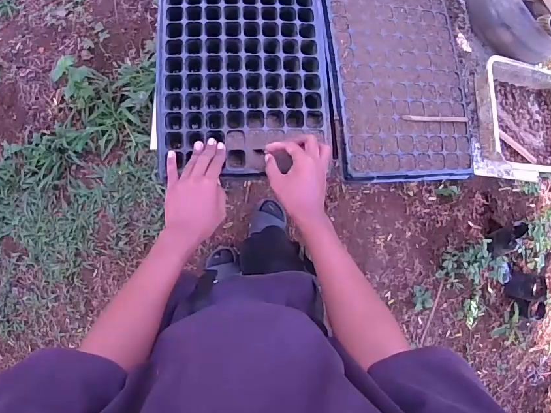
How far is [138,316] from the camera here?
1.290 feet

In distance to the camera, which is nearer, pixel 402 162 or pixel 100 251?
pixel 402 162

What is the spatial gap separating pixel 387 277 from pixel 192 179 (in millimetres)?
1084

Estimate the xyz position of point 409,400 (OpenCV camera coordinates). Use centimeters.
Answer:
(11.2, 15.6, 28.5)

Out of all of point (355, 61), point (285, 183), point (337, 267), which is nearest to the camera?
point (337, 267)

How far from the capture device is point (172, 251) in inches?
18.82

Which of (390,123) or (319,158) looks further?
(390,123)

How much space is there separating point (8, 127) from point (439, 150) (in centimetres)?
141.5

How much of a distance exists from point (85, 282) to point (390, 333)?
1227mm

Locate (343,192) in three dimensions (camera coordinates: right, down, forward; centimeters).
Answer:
(25.0, -5.0, 146.0)

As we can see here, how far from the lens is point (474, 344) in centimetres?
146.5

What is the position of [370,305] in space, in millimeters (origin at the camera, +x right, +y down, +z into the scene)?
(107, 110, 432)

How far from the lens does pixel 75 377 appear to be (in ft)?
0.937

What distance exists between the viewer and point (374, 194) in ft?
4.875

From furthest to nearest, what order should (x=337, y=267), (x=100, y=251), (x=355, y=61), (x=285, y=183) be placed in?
1. (x=100, y=251)
2. (x=355, y=61)
3. (x=285, y=183)
4. (x=337, y=267)

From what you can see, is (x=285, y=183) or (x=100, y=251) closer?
(x=285, y=183)

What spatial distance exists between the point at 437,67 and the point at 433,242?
0.921m

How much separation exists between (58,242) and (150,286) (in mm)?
1087

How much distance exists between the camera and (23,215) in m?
1.261

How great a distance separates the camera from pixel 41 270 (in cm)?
128.5

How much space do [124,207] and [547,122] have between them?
1.316 m

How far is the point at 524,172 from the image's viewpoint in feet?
2.506

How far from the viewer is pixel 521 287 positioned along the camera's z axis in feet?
4.453
